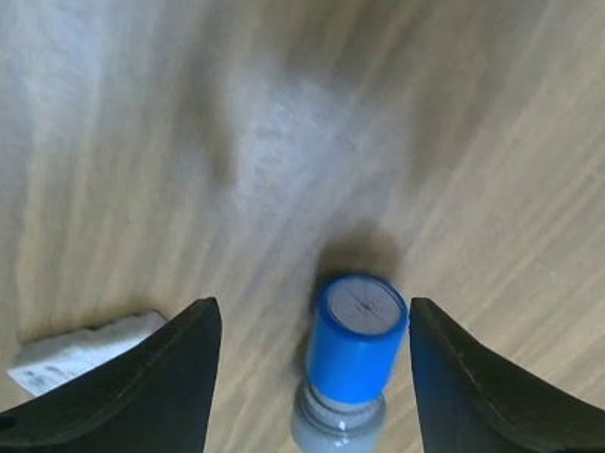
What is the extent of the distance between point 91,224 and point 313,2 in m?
0.090

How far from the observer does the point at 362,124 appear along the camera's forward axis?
0.490 feet

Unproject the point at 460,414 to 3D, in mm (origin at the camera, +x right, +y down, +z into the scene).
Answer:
(23, 27, 84)

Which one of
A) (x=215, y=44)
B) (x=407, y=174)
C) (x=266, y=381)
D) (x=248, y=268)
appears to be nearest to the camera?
(x=215, y=44)

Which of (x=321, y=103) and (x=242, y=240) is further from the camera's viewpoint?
(x=242, y=240)

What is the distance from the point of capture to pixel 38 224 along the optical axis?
17.2 cm

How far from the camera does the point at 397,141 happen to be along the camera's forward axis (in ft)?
0.500

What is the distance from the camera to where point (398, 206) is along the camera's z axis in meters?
0.167

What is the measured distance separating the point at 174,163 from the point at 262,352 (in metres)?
0.085

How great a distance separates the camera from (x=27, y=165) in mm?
159

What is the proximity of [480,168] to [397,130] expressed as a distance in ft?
0.088

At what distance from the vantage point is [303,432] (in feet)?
0.647

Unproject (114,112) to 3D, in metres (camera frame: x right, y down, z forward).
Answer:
(-0.046, -0.028, 0.148)

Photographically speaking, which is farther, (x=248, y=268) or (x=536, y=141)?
(x=248, y=268)

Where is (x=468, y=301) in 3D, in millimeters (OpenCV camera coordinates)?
(55, 25, 195)

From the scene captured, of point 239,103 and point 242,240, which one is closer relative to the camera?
point 239,103

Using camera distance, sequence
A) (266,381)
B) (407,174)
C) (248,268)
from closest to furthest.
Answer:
(407,174) → (248,268) → (266,381)

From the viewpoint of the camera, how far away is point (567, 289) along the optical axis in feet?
0.626

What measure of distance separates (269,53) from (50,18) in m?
0.048

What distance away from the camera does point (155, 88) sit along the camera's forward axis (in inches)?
5.64

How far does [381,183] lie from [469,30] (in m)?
0.047

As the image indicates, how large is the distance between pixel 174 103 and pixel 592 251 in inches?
5.16

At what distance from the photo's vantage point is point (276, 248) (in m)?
0.179
